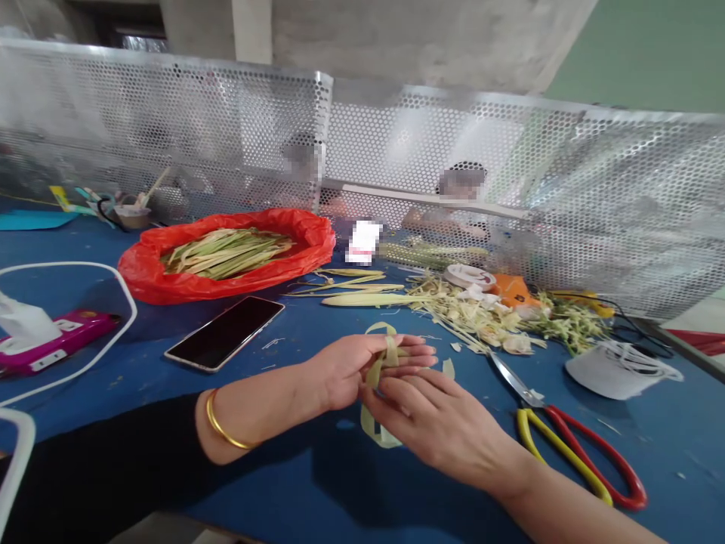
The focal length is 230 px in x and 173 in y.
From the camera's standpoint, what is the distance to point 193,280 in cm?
30.2

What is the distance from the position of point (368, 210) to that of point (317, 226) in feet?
2.81

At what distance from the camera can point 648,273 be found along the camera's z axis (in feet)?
1.89

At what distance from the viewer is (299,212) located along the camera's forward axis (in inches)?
20.58

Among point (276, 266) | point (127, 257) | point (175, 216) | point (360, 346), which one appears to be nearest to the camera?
point (360, 346)

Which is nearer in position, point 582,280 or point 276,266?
point 276,266

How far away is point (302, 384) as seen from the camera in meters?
0.20

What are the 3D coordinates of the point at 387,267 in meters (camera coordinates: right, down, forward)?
(0.068, -0.018, 0.661)

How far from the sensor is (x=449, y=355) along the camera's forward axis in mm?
382

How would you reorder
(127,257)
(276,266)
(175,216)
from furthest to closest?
(175,216) > (276,266) > (127,257)

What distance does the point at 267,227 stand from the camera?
1.888 ft

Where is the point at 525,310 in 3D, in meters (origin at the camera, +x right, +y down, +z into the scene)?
(0.331, 0.106, 0.500)

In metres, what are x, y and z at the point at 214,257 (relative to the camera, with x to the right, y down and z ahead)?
(-0.280, -0.036, 0.422)

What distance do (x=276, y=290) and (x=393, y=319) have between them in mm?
241

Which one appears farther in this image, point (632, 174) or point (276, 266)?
point (632, 174)

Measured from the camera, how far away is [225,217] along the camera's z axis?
514 mm

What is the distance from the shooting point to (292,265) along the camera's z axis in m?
0.41

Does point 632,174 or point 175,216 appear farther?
point 175,216

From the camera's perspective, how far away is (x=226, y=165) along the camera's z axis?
128.0cm

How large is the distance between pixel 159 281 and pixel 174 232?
0.20 m

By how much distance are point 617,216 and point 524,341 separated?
1.329ft

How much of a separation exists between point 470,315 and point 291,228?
458 millimetres

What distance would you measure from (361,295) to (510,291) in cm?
31.8
